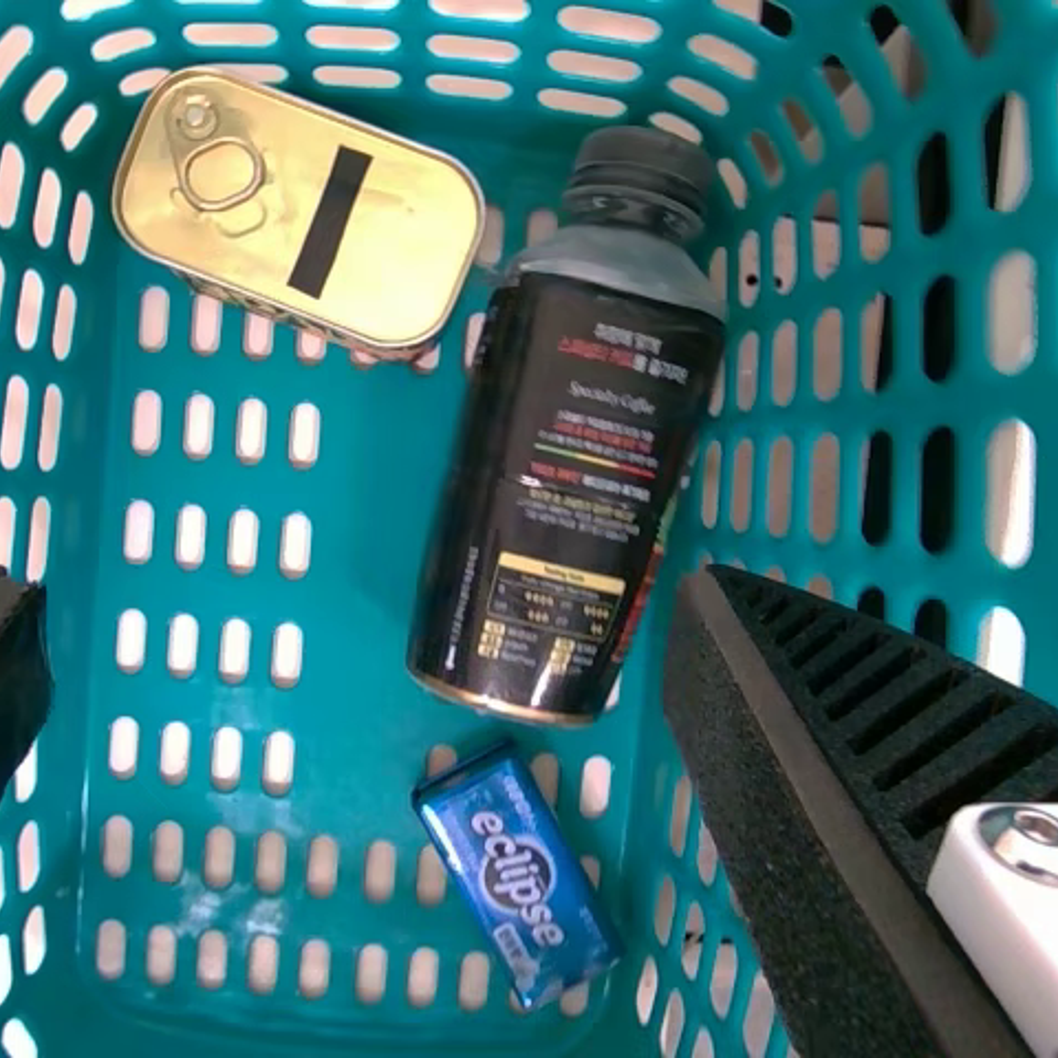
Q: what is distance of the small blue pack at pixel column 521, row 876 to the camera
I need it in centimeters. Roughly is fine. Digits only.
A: 27
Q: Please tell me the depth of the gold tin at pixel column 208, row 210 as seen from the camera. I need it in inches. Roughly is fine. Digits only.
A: 9
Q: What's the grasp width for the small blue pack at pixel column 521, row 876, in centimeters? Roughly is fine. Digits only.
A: 4
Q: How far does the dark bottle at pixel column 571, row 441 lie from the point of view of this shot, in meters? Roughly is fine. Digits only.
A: 0.22
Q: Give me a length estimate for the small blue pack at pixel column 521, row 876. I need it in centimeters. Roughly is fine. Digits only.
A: 8
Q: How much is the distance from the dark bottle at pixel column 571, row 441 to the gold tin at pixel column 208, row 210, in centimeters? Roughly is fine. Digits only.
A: 12
